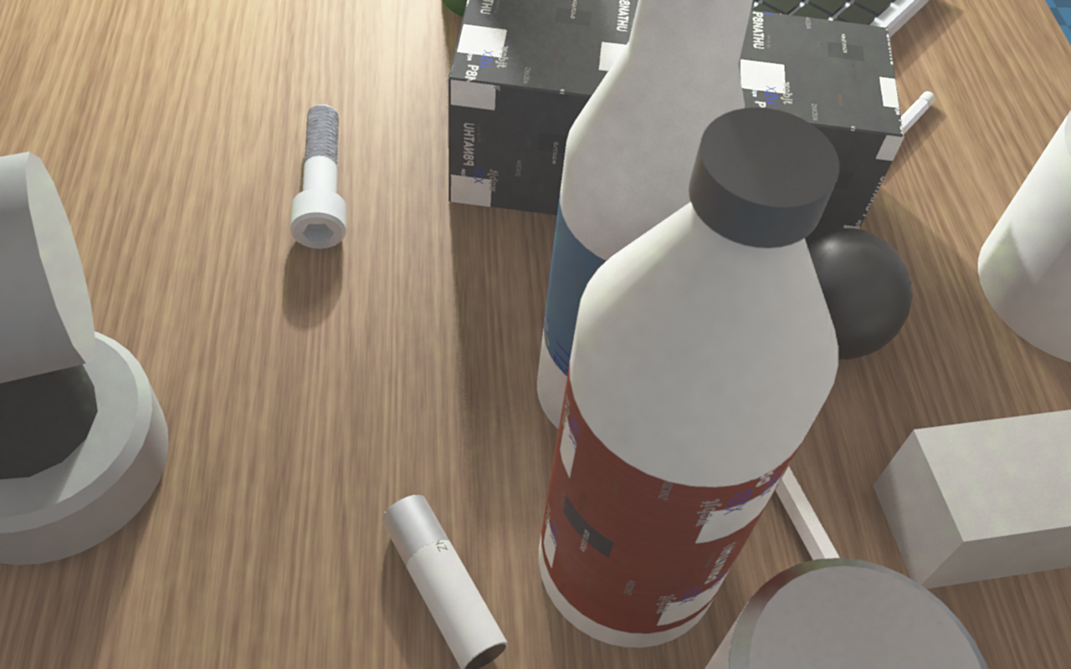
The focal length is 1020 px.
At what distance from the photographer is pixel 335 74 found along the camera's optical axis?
0.540 metres

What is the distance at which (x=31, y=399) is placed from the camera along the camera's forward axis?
330 millimetres

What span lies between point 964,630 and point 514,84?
10.87 inches

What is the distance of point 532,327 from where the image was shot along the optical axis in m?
0.451

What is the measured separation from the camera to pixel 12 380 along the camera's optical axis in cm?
31.8

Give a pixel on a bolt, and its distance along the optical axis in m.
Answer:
[320,184], 0.466 m

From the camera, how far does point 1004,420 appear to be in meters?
0.385

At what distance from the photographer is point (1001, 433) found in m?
0.381

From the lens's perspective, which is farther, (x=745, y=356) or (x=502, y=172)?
(x=502, y=172)

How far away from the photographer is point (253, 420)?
41.5 centimetres

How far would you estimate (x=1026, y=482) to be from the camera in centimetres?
36.9

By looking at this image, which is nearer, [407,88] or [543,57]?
[543,57]

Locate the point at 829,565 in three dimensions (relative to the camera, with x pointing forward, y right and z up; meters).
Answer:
(0.263, 0.076, -0.060)

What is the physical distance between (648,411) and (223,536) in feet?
0.678

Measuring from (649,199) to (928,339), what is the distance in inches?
8.67

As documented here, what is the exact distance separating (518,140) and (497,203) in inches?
1.72

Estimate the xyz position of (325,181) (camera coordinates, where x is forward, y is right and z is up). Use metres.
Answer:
(0.468, -0.097, 0.071)

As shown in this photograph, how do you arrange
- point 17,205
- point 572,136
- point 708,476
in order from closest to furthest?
point 708,476, point 17,205, point 572,136

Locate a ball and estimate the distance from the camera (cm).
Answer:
[861,288], 40.9 cm
